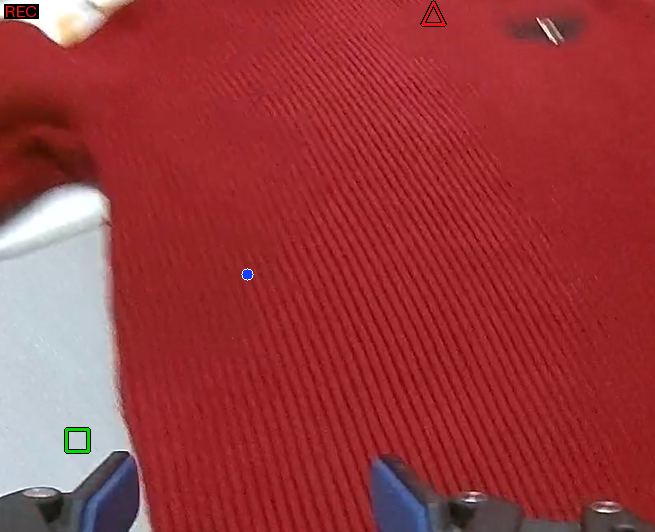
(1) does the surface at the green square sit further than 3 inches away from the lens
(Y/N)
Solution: Y
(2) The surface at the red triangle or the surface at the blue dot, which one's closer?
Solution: The surface at the blue dot
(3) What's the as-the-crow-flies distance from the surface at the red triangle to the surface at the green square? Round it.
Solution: About 11 inches
